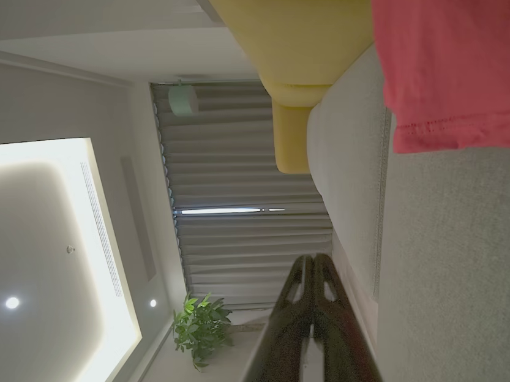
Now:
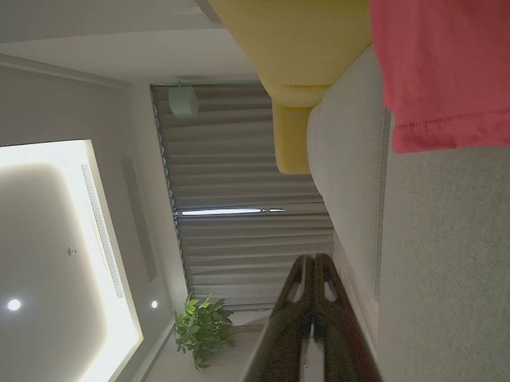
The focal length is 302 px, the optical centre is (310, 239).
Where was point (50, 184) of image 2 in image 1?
[49, 183]
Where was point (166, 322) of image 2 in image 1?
[165, 321]
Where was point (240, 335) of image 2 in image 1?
[239, 335]
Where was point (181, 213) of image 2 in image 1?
[180, 212]
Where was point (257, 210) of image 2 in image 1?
[256, 210]
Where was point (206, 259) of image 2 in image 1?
[205, 258]
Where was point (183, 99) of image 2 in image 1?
[183, 98]
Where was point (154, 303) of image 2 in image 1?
[153, 302]
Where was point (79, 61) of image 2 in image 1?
[79, 59]
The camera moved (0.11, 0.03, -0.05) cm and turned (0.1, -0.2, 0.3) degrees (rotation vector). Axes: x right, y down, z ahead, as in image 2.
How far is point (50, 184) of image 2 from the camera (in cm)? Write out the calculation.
Same point in image 1: (49, 183)
Lens distortion: too large to triangulate
Depth by eye ~ 247.4 cm
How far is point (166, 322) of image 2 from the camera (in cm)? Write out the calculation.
Same point in image 1: (165, 321)
Lens distortion: small
Corrected for the turn = (165, 321) rotated by (-0.1, 0.2, -0.3) degrees = (167, 322)
Disparity in x = 167 - 166 = 1 px, too small to triangulate
Depth by eye ~ 413.3 cm
